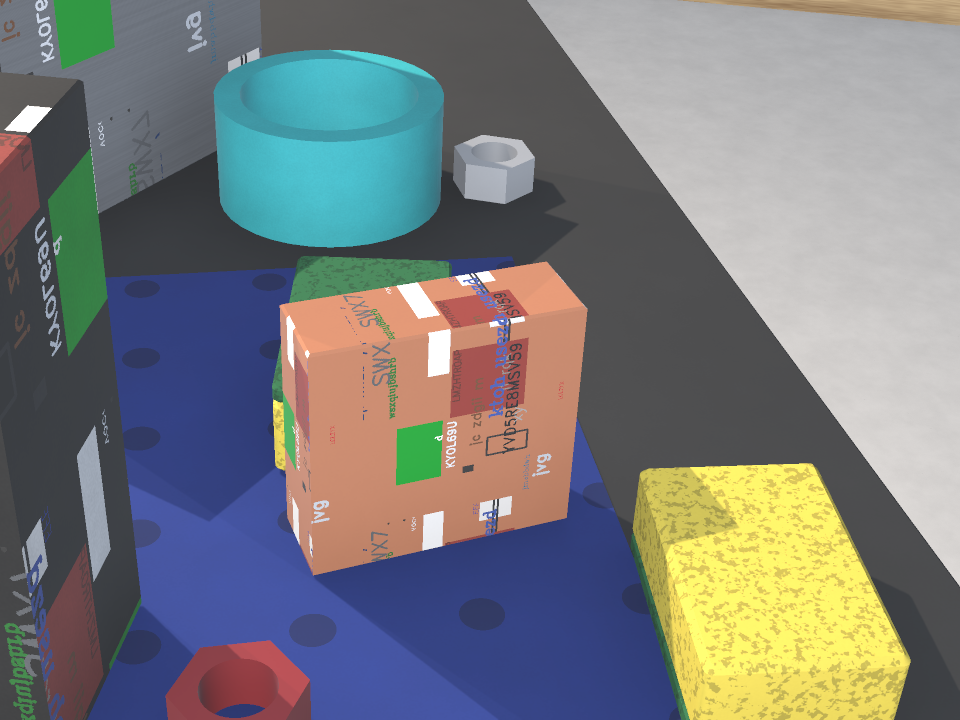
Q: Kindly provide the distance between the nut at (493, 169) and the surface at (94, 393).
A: ~31 cm
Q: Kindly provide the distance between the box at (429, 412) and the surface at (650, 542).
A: ~8 cm
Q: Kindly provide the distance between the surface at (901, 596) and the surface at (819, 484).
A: ~4 cm
